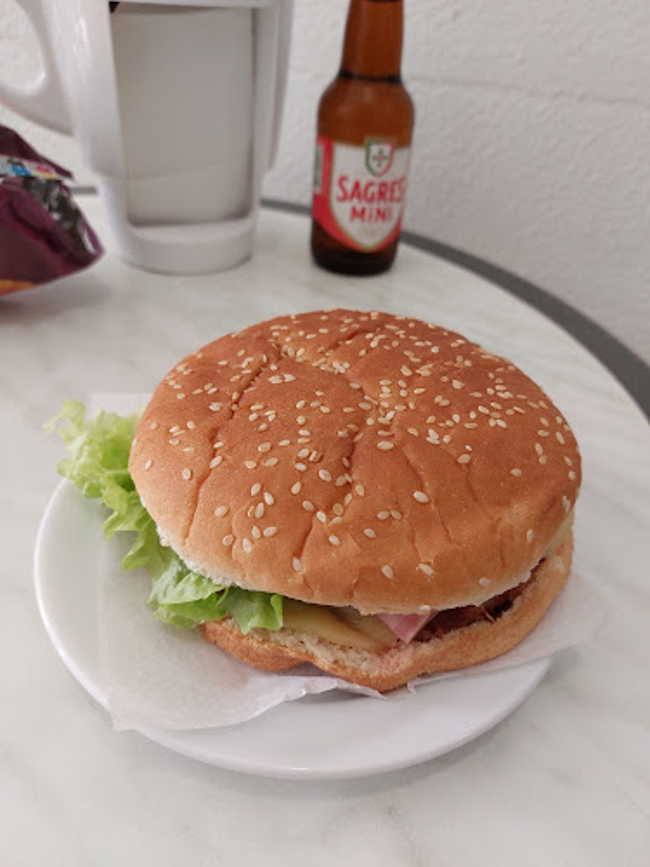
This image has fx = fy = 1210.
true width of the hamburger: 14.2 cm
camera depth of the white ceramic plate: 35.5 cm
